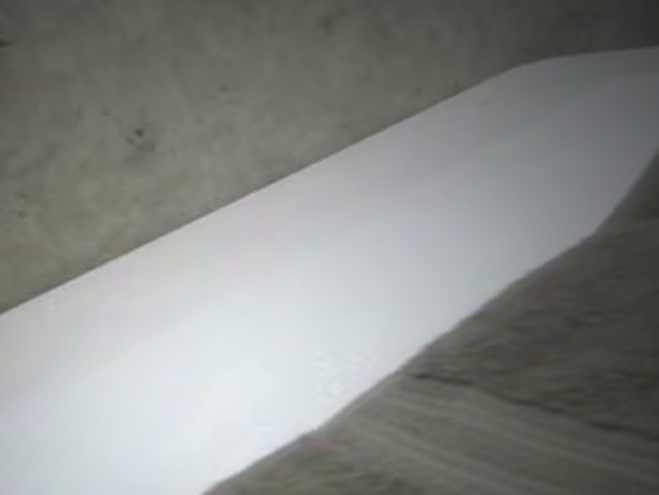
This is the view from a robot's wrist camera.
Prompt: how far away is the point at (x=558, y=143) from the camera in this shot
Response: ~0.569 m

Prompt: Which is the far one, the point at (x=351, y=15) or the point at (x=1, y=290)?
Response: the point at (x=351, y=15)

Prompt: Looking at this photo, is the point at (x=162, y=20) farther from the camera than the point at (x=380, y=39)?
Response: no

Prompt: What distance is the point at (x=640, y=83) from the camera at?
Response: ~0.638 m

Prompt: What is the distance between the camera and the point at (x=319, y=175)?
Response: ~0.644 m

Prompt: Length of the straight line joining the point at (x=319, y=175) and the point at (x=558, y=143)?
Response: ~0.163 m

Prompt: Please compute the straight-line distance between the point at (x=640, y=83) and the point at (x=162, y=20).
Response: ~0.323 m

